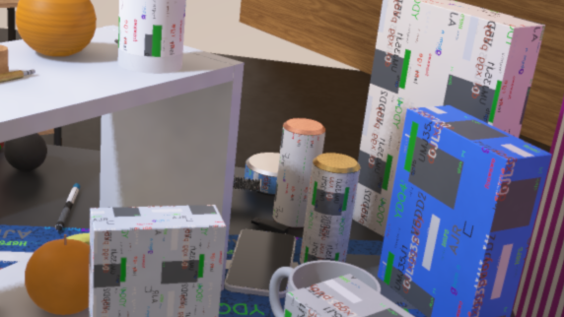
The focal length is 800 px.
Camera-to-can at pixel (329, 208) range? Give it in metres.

0.881

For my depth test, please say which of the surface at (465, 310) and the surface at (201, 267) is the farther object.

surface at (465, 310)

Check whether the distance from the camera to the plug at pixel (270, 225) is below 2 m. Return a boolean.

True

